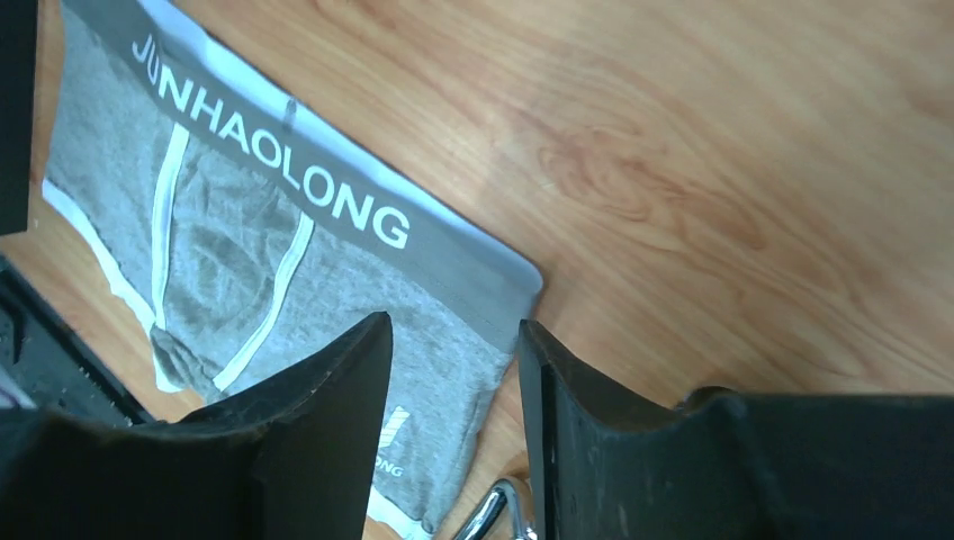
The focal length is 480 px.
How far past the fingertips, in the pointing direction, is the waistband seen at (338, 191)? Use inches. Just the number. 3.5
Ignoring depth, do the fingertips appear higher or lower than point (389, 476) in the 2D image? higher
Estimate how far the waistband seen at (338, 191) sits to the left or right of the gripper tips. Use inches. left: 2.2
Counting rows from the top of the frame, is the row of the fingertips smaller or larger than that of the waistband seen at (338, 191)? larger
